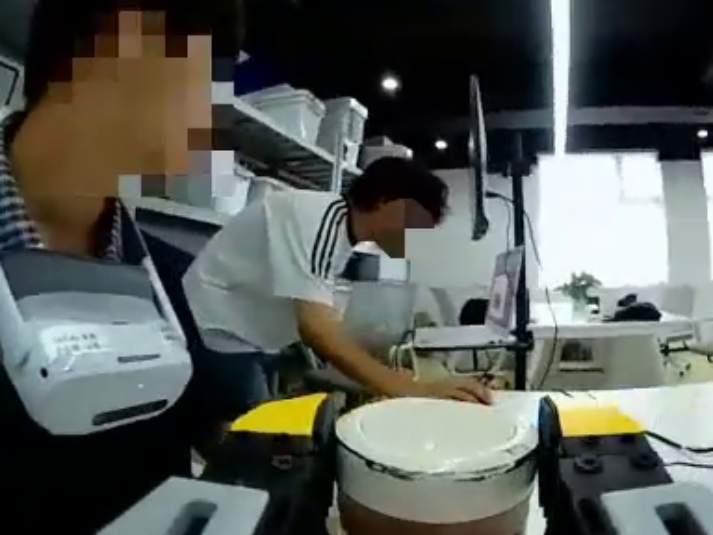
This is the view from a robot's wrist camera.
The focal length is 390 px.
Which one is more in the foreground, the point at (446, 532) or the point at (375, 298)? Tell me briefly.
Should be the point at (446, 532).
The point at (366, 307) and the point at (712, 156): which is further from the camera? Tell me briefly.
I think the point at (712, 156).
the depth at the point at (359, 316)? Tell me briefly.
Somewhere near 2.28 metres.
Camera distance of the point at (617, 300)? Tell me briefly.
Depth: 2.07 metres.
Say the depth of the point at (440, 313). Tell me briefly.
2.54 metres or so.
